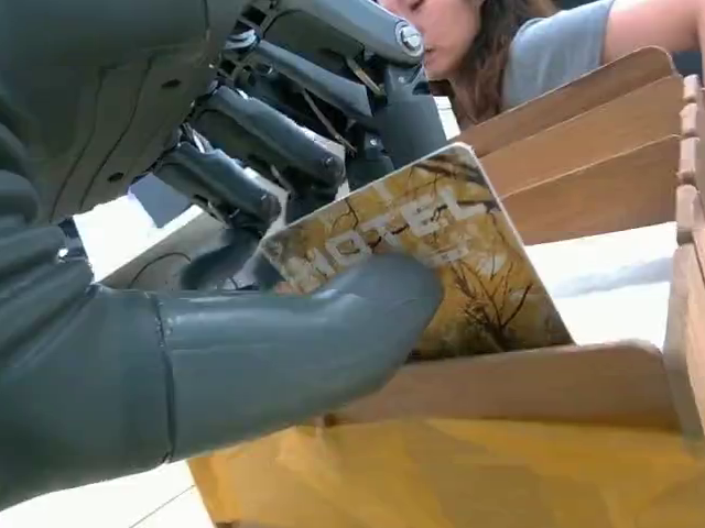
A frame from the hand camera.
> Of the surface at [376, 468] and the surface at [545, 124], which lies nearer to the camera? Answer in a sentence.
Comparing how far the surface at [376, 468] and the surface at [545, 124] are from the camera, the nearer is the surface at [376, 468].
> Locate the yellow card and estimate the distance from the camera (cm).
[444, 264], 9.9 cm
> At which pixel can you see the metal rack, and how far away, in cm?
The camera can't see the metal rack from here.
> Any idea how far the surface at [519, 149] is from the surface at [502, 427] (cm)? Answer in a sentence.
The straight-line distance between the surface at [519, 149] and the surface at [502, 427] is 13.7 cm.
